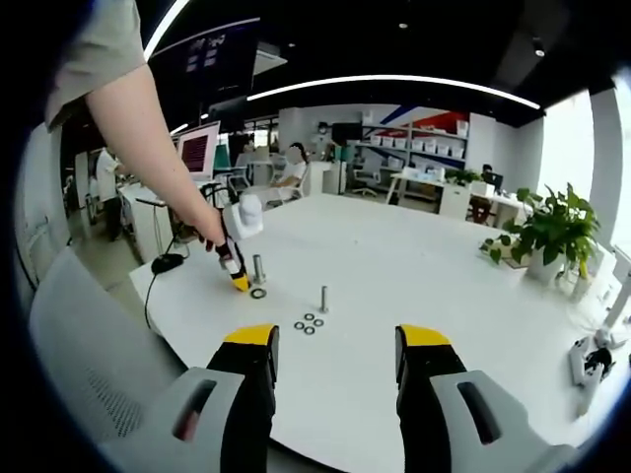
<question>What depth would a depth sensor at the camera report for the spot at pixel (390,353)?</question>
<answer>0.29 m</answer>
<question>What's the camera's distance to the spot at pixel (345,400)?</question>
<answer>0.21 m</answer>
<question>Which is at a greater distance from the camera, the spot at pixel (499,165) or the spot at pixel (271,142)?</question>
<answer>the spot at pixel (271,142)</answer>
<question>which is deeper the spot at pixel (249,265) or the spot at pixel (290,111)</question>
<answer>the spot at pixel (290,111)</answer>
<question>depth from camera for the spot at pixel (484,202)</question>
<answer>2.88 m</answer>
